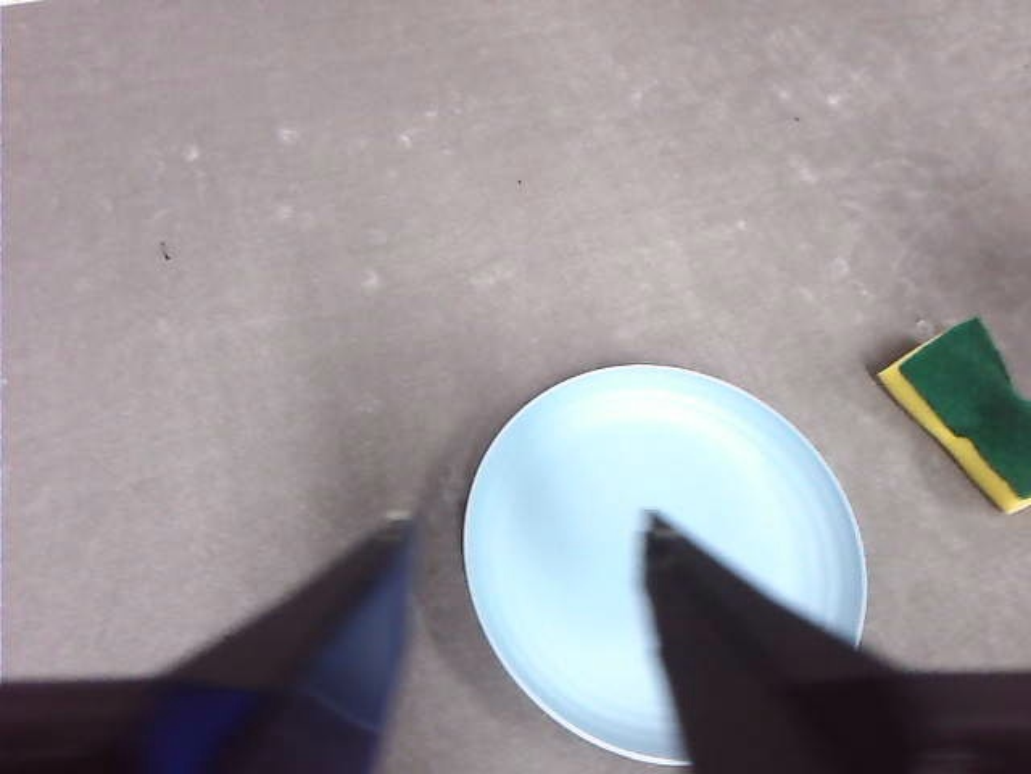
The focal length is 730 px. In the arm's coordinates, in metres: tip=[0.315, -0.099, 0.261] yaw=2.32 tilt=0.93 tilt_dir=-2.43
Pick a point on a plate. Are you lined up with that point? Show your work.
Plate: at (617, 442)
Going straight down, the gripper lands at: (503, 738)
Gap right in the picture: about 0.062 m
Gap up in the picture: about 0.150 m
Picture right, in the arm's axes = (cos(yaw), sin(yaw)) = (cos(2.32), sin(2.32)) = (-0.681, 0.732)
Picture up, in the arm's axes = (-sin(yaw), cos(yaw)) = (-0.732, -0.681)
Move = gap right * picture right + gap up * picture up = 0.062 * (-0.681, 0.732) + 0.150 * (-0.732, -0.681) = (-0.152, -0.057) m
New position = tip + move = (0.315, -0.099) + (-0.152, -0.057) = (0.163, -0.156) m
Length of the move = sqrt((-0.152)^2 + (-0.057)^2) = 0.162 m
Lined up (within 0.02 m)? 0.162 >= 0.02, so no
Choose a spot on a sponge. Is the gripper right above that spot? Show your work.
Sponge: at (954, 386)
Going straight down, the gripper lands at: (503, 738)
Gap right in the picture: about 0.256 m
Gap up in the picture: about 0.181 m
Picture right, in the arm's axes = (cos(yaw), sin(yaw)) = (cos(2.32), sin(2.32)) = (-0.681, 0.732)
Picture up, in the arm's axes = (-sin(yaw), cos(yaw)) = (-0.732, -0.681)
Move = gap right * picture right + gap up * picture up = 0.256 * (-0.681, 0.732) + 0.181 * (-0.732, -0.681) = (-0.307, 0.064) m
New position = tip + move = (0.315, -0.099) + (-0.307, 0.064) = (0.008, -0.035) m
Length of the move = sqrt((-0.307)^2 + 0.064^2) = 0.314 m
Lined up (within 0.02 m)? 0.314 >= 0.02, so no
